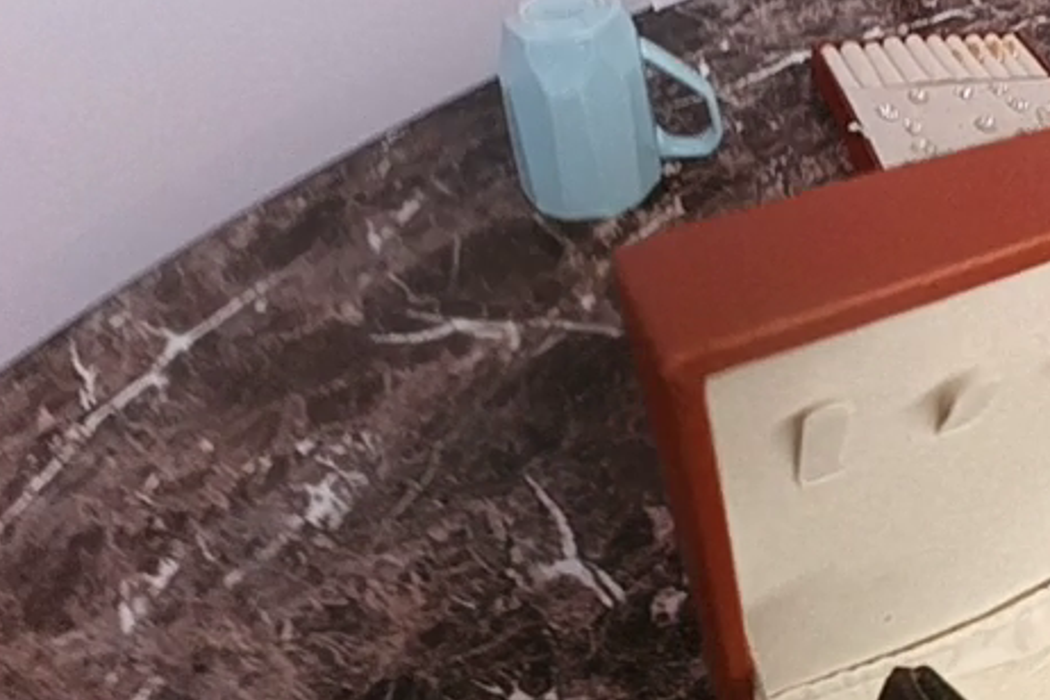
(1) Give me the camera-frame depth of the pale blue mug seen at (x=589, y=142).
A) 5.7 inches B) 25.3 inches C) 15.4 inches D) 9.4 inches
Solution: C) 15.4 inches
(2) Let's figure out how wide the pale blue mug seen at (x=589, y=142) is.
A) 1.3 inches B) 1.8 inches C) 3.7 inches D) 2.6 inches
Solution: C) 3.7 inches
